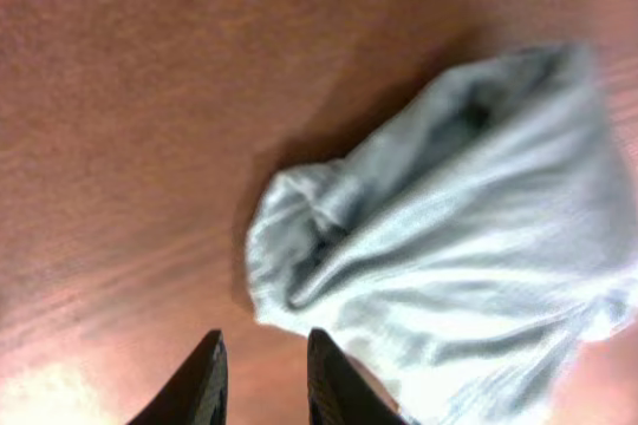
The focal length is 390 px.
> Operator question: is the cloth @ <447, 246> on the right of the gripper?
Yes
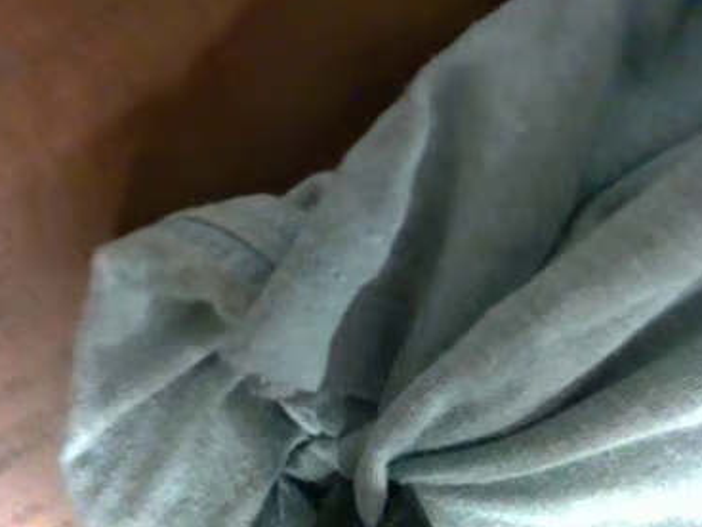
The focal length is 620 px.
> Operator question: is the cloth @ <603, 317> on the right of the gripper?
Yes
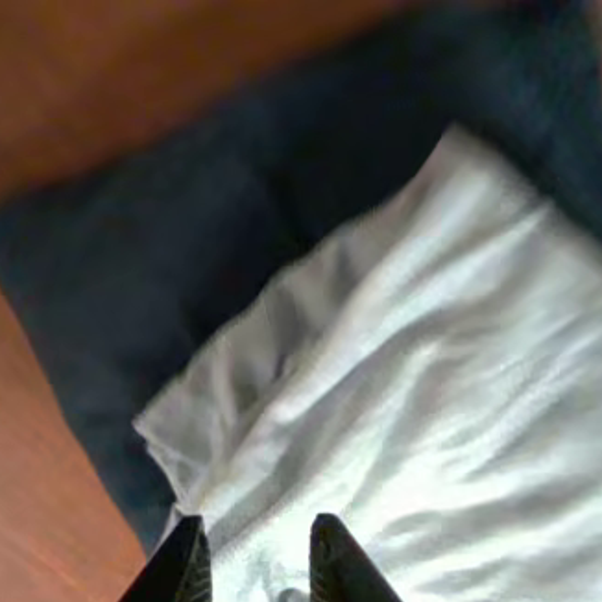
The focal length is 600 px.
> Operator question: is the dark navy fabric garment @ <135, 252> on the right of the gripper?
No
